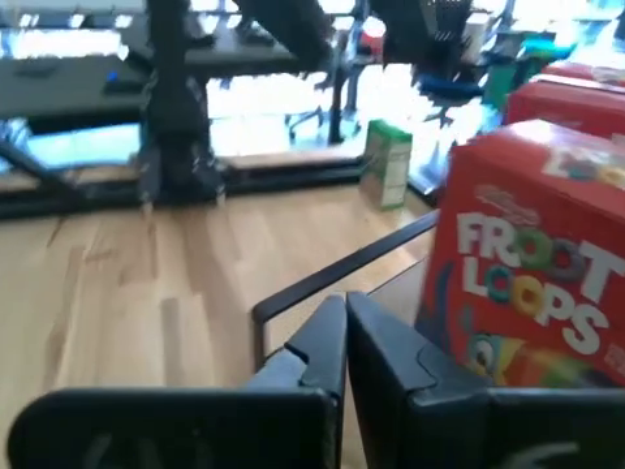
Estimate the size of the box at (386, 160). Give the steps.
True span ≈ 12.6 cm
Opposite edges: (380, 209), (392, 125)
Apparent span = √((392 − 380)² + (209 − 125)²) = 85 px
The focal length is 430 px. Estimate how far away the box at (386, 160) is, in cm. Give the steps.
Distance = focal length × true span / apparent span = 430 × 12.6 / 85 = 63.7 cm
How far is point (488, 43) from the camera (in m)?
2.702
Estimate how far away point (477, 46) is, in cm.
246.8
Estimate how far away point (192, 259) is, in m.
0.525
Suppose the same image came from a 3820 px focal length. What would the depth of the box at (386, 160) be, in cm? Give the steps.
Distance = focal length × true span / apparent span = 3820 × 12.6 / 85 = 566.3 cm
